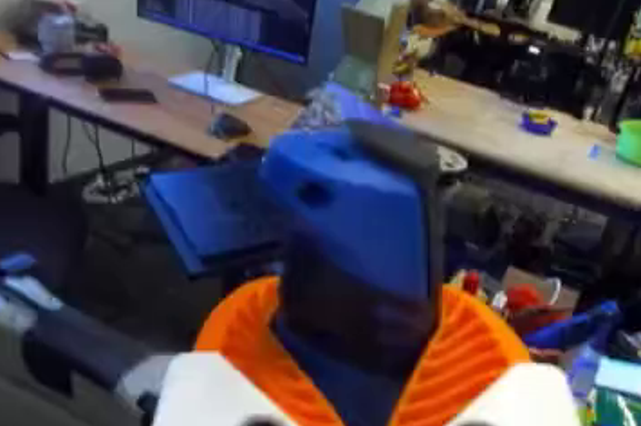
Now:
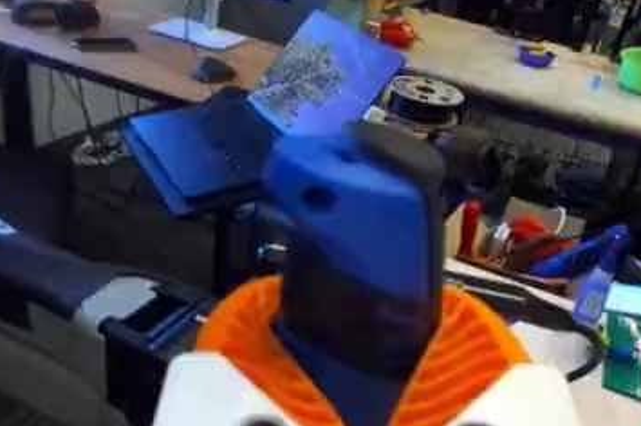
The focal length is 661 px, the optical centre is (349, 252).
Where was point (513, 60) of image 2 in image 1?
[516, 126]
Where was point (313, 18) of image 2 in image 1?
[327, 83]
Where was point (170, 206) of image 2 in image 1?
[185, 262]
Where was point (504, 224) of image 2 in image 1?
[502, 293]
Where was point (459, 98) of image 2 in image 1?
[463, 164]
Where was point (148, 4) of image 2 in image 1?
[170, 58]
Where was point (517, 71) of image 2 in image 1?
[520, 137]
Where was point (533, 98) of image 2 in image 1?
[534, 165]
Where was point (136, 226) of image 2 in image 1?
[141, 267]
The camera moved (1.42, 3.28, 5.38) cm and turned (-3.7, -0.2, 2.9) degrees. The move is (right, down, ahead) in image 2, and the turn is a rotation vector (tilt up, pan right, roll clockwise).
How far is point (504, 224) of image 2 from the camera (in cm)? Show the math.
In image 1: (502, 293)
Lens distortion: small
With the camera's turn undone = (502, 293) rotated by (3.7, 0.2, -2.9) degrees = (505, 242)
Shift in y = 242 - 224 = 18 px
Pixels from centre = 242 - 252 = -10 px
Depth = (focal length * move down - pixels from centre * move ahead) / shift = (661 * 3.28 - (-10) * 5.38) / 18 = (2168.08 - (-53.8)) / 18 = 2221.88 / 18 = 123.4 cm
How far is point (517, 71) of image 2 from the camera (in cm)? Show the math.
In image 1: (520, 137)
Lens distortion: small
With the camera's turn undone = (520, 137) rotated by (3.7, 0.2, -2.9) degrees = (518, 84)
Shift in y = 84 - 71 = 13 px
Pixels from centre = 84 - 252 = -168 px
Depth = (focal length * move down - pixels from centre * move ahead) / shift = (661 * 3.28 - (-168) * 5.38) / 13 = (2168.08 - (-903.84)) / 13 = 3071.92 / 13 = 236.3 cm
